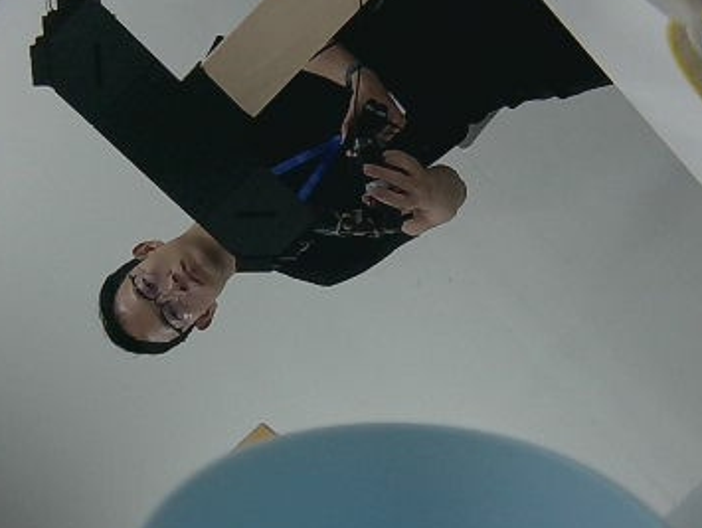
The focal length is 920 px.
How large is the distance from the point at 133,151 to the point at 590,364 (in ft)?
6.148

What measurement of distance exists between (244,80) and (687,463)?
2169mm

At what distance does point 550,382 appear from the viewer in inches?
106.38

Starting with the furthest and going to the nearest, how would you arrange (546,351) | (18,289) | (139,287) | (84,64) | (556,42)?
(546,351) → (18,289) → (139,287) → (556,42) → (84,64)

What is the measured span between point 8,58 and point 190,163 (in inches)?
56.31

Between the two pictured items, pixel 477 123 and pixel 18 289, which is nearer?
pixel 477 123

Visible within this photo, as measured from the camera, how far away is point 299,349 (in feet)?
8.532

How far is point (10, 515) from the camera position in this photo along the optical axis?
2.616 metres

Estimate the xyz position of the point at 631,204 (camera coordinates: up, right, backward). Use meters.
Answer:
(0.168, 0.793, -2.625)

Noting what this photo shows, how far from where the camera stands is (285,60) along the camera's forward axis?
1.167 metres

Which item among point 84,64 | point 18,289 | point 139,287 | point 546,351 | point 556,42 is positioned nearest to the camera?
point 84,64

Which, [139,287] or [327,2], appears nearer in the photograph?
[327,2]

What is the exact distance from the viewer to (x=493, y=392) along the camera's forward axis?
268.8 cm

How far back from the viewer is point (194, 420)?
261.2cm

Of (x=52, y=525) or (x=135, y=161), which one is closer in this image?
(x=135, y=161)

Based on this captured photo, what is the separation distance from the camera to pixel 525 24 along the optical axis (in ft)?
4.935

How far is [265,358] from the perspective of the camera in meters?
2.598

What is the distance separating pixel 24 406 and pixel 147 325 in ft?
3.500

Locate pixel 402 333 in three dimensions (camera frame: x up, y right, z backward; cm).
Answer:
(-19.8, 14.6, -262.3)

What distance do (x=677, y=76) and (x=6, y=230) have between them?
189.4 centimetres

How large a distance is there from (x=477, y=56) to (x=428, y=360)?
1.260 meters

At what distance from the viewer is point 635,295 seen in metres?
2.678

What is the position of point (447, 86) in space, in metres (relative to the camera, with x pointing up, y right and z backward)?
(0.305, 0.165, -1.581)
